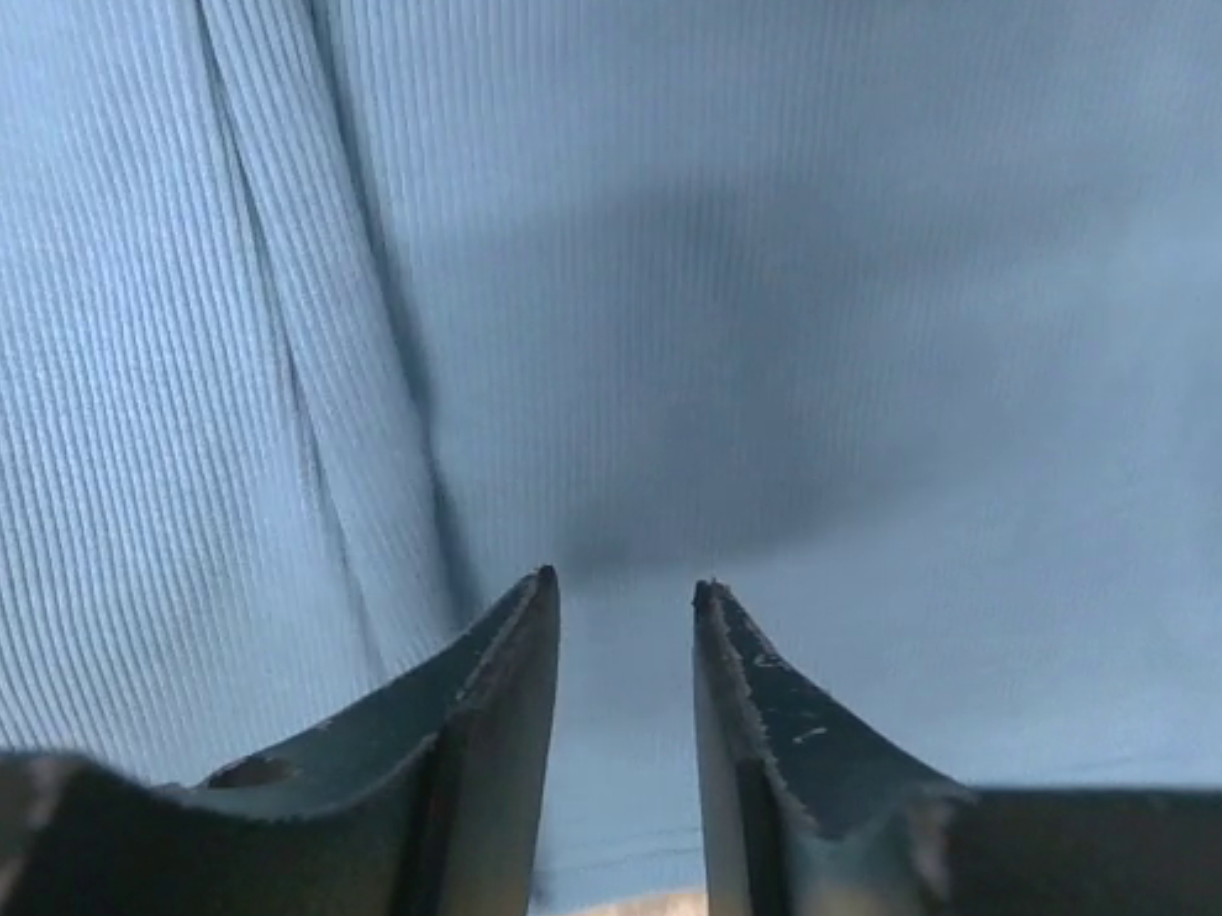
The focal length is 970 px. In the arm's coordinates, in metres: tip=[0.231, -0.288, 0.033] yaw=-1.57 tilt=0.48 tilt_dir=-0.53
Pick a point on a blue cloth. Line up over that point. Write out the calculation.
Blue cloth: pixel (944, 267)
Spot straight below the gripper: (595, 524)
Offset right in the image ≈ 0.057 m
Offset up in the image ≈ 0.044 m
Image right, in the arm's axes = (cos(yaw), sin(yaw)) = (cos(-1.57), sin(-1.57)) = (0.001, -1.000)
Image up, in the arm's axes = (-sin(yaw), cos(yaw)) = (1.000, 0.001)
Move = offset right · image right + offset up · image up = 0.057 · (0.001, -1.000) + 0.044 · (1.000, 0.001) = (0.044, -0.057) m
New position = tip + move = (0.231, -0.288) + (0.044, -0.057) = (0.275, -0.345) m
Length of the move = √(0.044² + (-0.057)²) = 0.072 m
Already lined up (within 0.02 m)? 0.072 ≥ 0.02, so no
